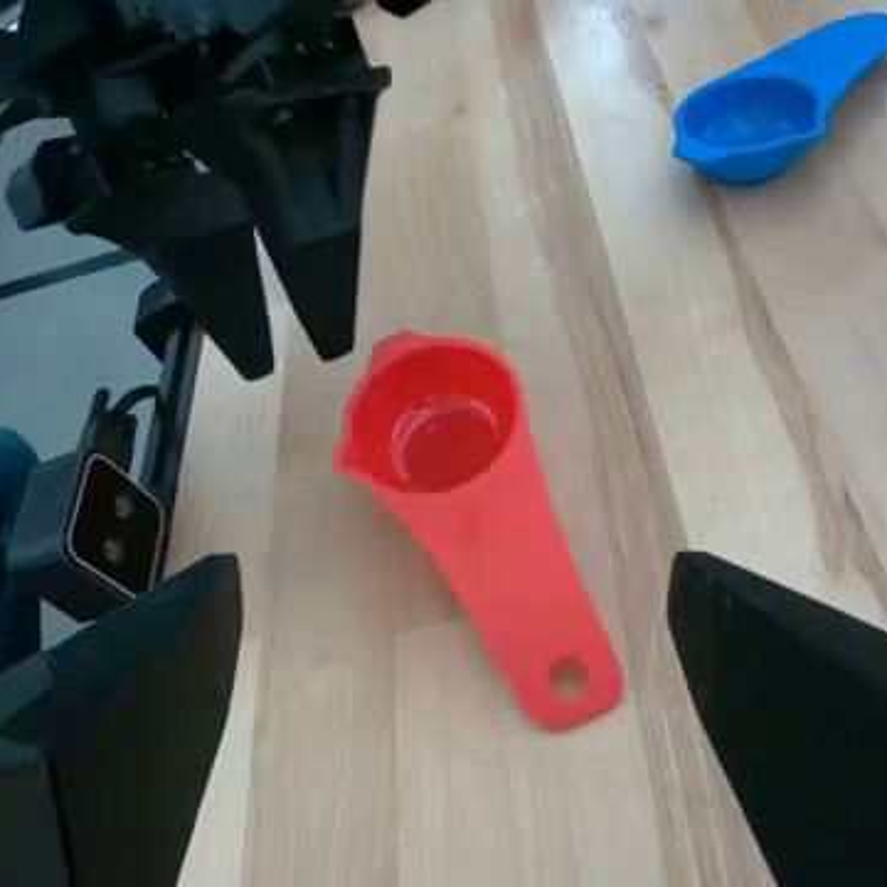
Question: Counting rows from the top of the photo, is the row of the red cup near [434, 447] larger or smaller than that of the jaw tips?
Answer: Smaller.

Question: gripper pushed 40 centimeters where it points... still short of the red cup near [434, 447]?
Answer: No.

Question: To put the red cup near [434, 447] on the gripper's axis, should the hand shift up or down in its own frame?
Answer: Down.

